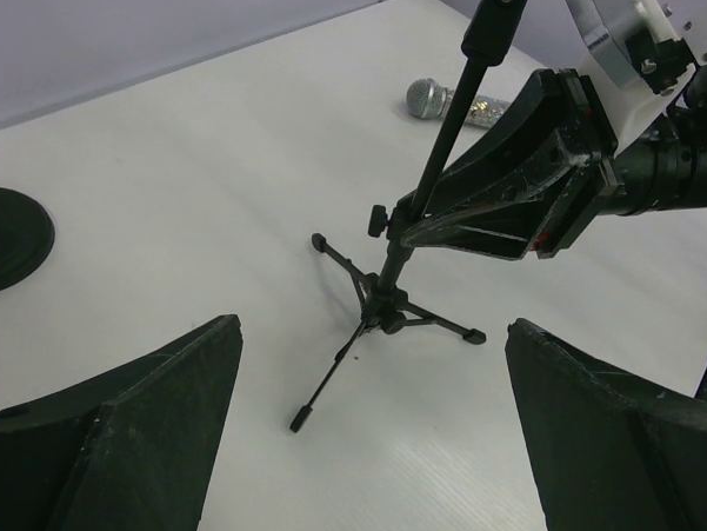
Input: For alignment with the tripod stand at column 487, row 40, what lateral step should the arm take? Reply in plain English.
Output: That's 51 mm right.
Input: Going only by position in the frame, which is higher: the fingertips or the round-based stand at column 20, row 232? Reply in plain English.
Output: In the frame, the round-based stand at column 20, row 232 appears higher than the fingertips.
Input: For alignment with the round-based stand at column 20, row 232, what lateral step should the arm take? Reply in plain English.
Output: That's 307 mm left.
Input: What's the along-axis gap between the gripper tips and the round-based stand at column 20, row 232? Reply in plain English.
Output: Close to 199 mm.
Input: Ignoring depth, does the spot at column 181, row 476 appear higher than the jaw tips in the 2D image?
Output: No.
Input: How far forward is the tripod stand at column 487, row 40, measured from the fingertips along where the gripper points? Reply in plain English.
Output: 125 mm more.
